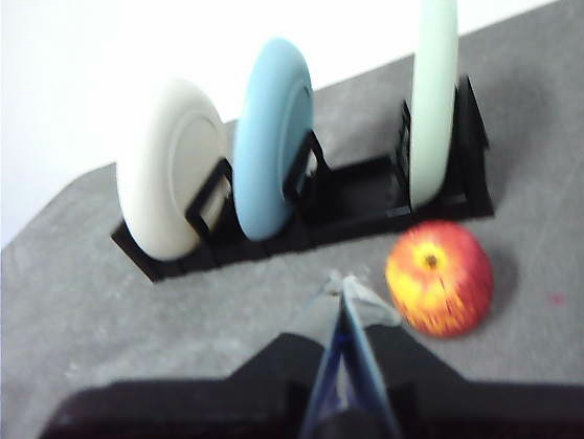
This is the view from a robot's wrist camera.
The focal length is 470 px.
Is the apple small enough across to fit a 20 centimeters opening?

Yes

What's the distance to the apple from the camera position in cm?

Close to 30.2 centimeters.

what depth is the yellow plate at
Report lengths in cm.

46.7 centimeters, roughly.

